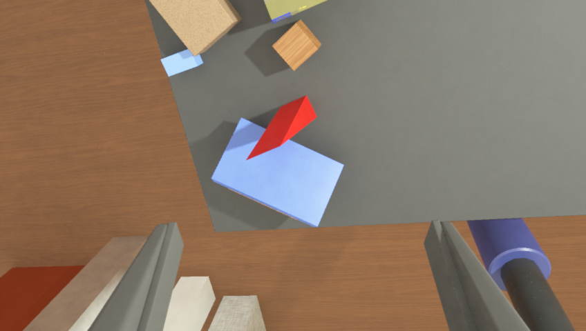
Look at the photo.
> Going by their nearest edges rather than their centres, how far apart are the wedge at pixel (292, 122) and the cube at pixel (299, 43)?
4 centimeters.
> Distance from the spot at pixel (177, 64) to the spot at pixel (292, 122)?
21 centimeters.
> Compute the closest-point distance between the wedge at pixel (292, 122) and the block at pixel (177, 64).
13 centimeters.
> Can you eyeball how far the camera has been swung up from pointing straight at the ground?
28 degrees.
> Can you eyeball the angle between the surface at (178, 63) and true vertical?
90 degrees.
